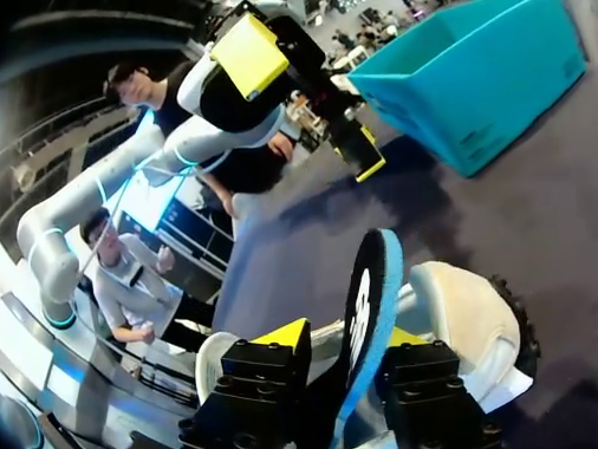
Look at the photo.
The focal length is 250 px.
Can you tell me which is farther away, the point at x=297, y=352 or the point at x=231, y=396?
The point at x=297, y=352.
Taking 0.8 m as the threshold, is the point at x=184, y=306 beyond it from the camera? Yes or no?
Yes.
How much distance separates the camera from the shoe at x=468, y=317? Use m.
Around 0.075 m.
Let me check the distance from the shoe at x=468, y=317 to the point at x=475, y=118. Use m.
Around 0.221 m.
